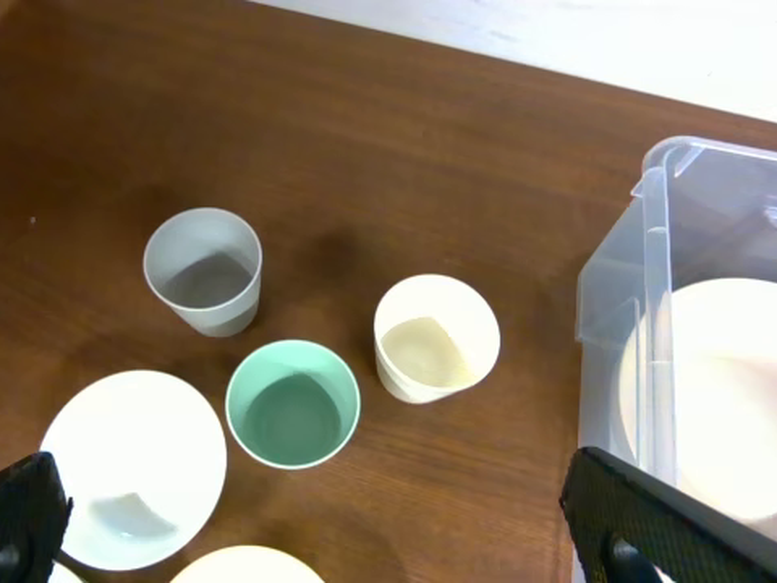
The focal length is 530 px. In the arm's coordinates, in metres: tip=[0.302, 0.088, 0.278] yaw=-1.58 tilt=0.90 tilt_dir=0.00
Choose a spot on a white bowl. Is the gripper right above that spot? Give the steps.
White bowl: at (133, 439)
Where the gripper would land: (318, 525)
Error right in the image ≈ -0.133 m
Error up in the image ≈ 0.054 m
Image right, in the arm's axes = (cos(yaw), sin(yaw)) = (cos(-1.58), sin(-1.58)) = (-0.009, -1.000)
Image up, in the arm's axes = (-sin(yaw), cos(yaw)) = (1.000, -0.009)
Move = error right × image right + error up × image up = -0.133 × (-0.009, -1.000) + 0.054 × (1.000, -0.009) = (0.055, 0.133) m
New position = tip + move = (0.302, 0.088) + (0.055, 0.133) = (0.357, 0.221) m
Distance to move = √(0.055² + 0.133²) = 0.144 m
Lined up (within 0.02 m)? 0.144 ≥ 0.02, so no
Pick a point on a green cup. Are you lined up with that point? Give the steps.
Green cup: at (292, 395)
Where the gripper would land: (318, 525)
Error right in the image ≈ -0.020 m
Error up in the image ≈ 0.086 m
Image right, in the arm's axes = (cos(yaw), sin(yaw)) = (cos(-1.58), sin(-1.58)) = (-0.009, -1.000)
Image up, in the arm's axes = (-sin(yaw), cos(yaw)) = (1.000, -0.009)
Move = error right × image right + error up × image up = -0.020 × (-0.009, -1.000) + 0.086 × (1.000, -0.009) = (0.086, 0.019) m
New position = tip + move = (0.302, 0.088) + (0.086, 0.019) = (0.388, 0.107) m
Distance to move = √(0.086² + 0.019²) = 0.088 m
Lined up (within 0.02 m)? 0.088 ≥ 0.02, so no
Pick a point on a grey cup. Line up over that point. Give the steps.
Grey cup: at (201, 258)
Where the gripper would land: (318, 525)
Error right in the image ≈ -0.092 m
Error up in the image ≈ 0.185 m
Image right, in the arm's axes = (cos(yaw), sin(yaw)) = (cos(-1.58), sin(-1.58)) = (-0.009, -1.000)
Image up, in the arm's axes = (-sin(yaw), cos(yaw)) = (1.000, -0.009)
Move = error right × image right + error up × image up = -0.092 × (-0.009, -1.000) + 0.185 × (1.000, -0.009) = (0.186, 0.090) m
New position = tip + move = (0.302, 0.088) + (0.186, 0.090) = (0.488, 0.178) m
Distance to move = √(0.186² + 0.090²) = 0.207 m
Lined up already (within 0.02 m)? 0.207 ≥ 0.02, so no
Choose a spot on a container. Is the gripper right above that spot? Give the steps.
Container: at (730, 212)
Where the gripper would land: (318, 525)
Error right in the image ≈ 0.281 m
Error up in the image ≈ 0.197 m
Image right, in the arm's axes = (cos(yaw), sin(yaw)) = (cos(-1.58), sin(-1.58)) = (-0.009, -1.000)
Image up, in the arm's axes = (-sin(yaw), cos(yaw)) = (1.000, -0.009)
Move = error right × image right + error up × image up = 0.281 × (-0.009, -1.000) + 0.197 × (1.000, -0.009) = (0.194, -0.283) m
New position = tip + move = (0.302, 0.088) + (0.194, -0.283) = (0.496, -0.195) m
Distance to move = √(0.194² + (-0.283)²) = 0.343 m
Lined up (within 0.02 m)? 0.343 ≥ 0.02, so no
